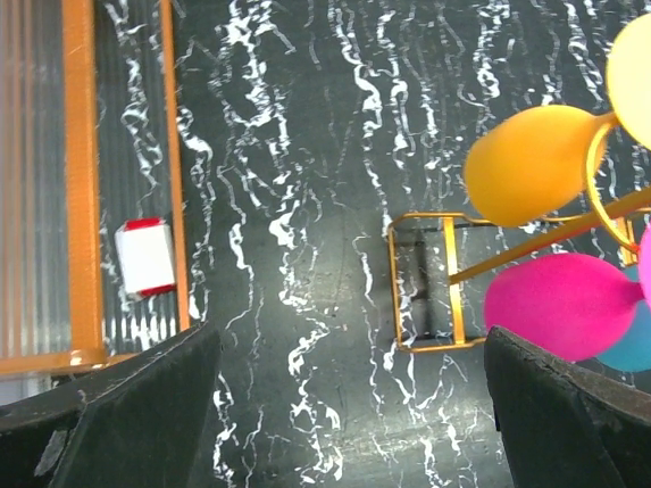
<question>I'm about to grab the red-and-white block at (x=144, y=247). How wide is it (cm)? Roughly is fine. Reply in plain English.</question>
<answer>The real width of the red-and-white block at (x=144, y=247) is roughly 5 centimeters.</answer>
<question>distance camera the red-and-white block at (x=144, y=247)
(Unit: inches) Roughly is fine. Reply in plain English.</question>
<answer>The camera sees the red-and-white block at (x=144, y=247) at a depth of 18 inches.</answer>
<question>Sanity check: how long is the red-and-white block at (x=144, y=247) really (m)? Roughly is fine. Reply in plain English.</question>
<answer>The longest measurement of the red-and-white block at (x=144, y=247) is around 0.08 meters.</answer>
